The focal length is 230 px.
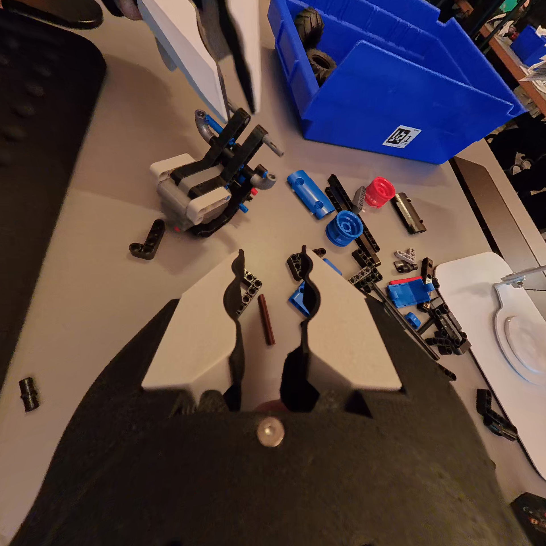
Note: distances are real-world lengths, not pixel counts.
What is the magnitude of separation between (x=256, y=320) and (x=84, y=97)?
0.748 ft

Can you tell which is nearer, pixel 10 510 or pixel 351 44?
pixel 10 510

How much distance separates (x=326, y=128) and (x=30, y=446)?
0.350 m

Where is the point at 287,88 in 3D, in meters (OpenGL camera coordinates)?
(0.020, 0.253, -0.314)

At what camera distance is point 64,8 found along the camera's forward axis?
222 mm

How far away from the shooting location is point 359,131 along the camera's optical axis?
283 mm

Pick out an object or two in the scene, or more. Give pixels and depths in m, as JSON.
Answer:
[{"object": "tabletop", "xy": [103, 266], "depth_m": 0.154}]

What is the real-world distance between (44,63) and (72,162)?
0.085 metres

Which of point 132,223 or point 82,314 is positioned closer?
point 82,314

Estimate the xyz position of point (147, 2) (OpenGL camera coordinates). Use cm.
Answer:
(-6.3, 13.5, -11.4)

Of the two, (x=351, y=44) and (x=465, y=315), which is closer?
(x=465, y=315)

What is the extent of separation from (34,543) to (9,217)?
16.4cm

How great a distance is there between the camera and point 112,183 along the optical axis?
178mm

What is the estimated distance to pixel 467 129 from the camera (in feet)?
1.018

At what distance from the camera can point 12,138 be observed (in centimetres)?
14.6

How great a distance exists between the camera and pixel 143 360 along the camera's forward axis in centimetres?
6.8

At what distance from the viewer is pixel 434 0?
1722 mm

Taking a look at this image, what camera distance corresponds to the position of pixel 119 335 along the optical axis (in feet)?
0.468
